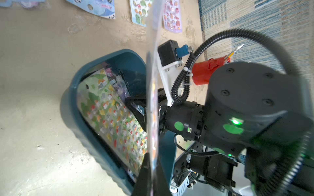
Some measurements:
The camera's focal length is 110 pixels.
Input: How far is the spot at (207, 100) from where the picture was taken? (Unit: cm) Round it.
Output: 11 centimeters
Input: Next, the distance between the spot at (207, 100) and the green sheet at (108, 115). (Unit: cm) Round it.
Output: 16 centimeters
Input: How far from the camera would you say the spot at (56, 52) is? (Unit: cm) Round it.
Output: 18 centimeters
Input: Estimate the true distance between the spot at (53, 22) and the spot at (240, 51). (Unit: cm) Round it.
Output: 63 centimeters
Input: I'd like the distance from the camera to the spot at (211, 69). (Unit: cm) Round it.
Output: 39 centimeters
